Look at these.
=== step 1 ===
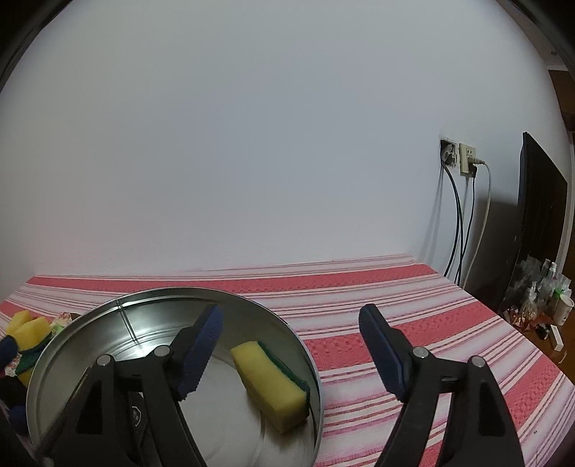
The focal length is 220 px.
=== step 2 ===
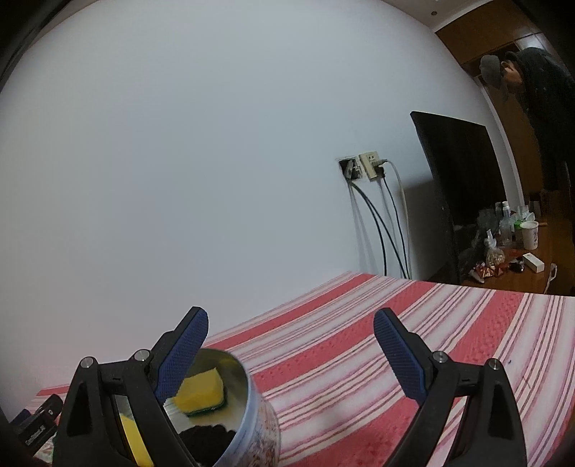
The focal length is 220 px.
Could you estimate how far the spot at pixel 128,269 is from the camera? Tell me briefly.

The depth of the spot at pixel 128,269 is 42.6 cm.

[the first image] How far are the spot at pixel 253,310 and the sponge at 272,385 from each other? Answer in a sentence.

Measured in 3D, the distance from the spot at pixel 253,310 to the sponge at 272,385 is 8.3 cm.

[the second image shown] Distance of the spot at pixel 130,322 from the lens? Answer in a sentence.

Relative to the camera, the spot at pixel 130,322 sits at a depth of 42.2 cm.

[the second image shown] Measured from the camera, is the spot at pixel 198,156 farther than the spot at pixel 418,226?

No

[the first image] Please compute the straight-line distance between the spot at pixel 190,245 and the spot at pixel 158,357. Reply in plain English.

Straight-line distance, the spot at pixel 190,245 to the spot at pixel 158,357: 43.9 cm.

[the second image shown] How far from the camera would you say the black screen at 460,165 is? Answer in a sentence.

Relative to the camera, the black screen at 460,165 sits at a depth of 59.0 cm.

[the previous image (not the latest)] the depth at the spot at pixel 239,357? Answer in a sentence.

The spot at pixel 239,357 appears at a camera distance of 16.2 cm.

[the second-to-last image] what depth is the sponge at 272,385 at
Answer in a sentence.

The estimated depth of the sponge at 272,385 from the camera is 13.5 cm.

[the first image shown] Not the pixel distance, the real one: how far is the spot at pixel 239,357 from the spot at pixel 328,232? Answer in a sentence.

From the spot at pixel 239,357 to the spot at pixel 328,232 it is 39.3 cm.

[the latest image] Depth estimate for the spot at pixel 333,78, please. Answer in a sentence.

The distance from the camera to the spot at pixel 333,78 is 59.8 cm.

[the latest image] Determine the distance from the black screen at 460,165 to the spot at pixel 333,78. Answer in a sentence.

From the black screen at 460,165 to the spot at pixel 333,78 it is 54.5 cm.

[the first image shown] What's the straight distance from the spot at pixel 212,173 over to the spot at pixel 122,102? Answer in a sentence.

The distance separating the spot at pixel 212,173 and the spot at pixel 122,102 is roughly 28.7 cm.

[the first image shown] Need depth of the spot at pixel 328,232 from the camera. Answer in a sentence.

Along the camera's viewing axis, the spot at pixel 328,232 is 51.2 cm out.

